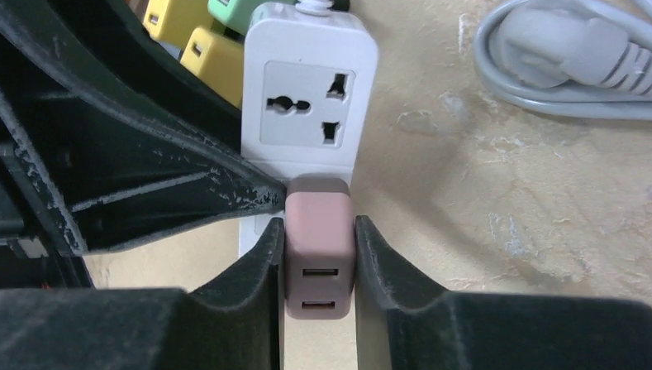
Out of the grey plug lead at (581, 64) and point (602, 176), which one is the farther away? Point (602, 176).
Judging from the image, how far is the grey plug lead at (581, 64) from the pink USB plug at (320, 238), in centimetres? Approx. 10.9 cm.
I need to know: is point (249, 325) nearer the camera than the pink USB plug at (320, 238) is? Yes.
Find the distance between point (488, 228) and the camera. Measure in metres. Approx. 0.182 m.
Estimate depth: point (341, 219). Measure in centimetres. Approx. 13.1 cm.
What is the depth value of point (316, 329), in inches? Approx. 9.4 in.
